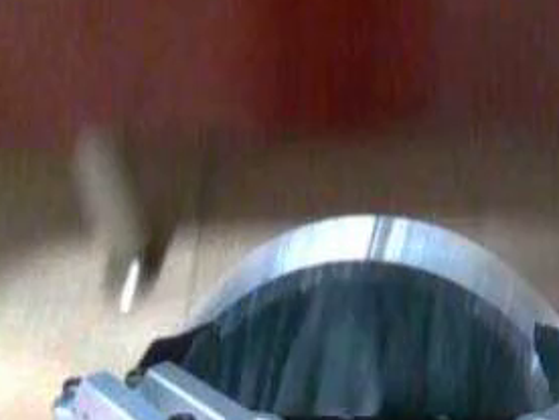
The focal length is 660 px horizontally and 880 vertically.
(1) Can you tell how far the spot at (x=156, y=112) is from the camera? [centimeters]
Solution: 50.8 centimeters
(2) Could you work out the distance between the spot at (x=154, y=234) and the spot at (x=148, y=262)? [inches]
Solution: 1.9 inches
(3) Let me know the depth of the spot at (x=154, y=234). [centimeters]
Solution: 75.9 centimeters
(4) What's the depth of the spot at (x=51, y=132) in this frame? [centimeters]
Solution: 52.5 centimeters
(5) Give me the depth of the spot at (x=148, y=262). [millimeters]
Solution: 714 millimeters
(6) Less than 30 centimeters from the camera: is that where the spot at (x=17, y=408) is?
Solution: Nope
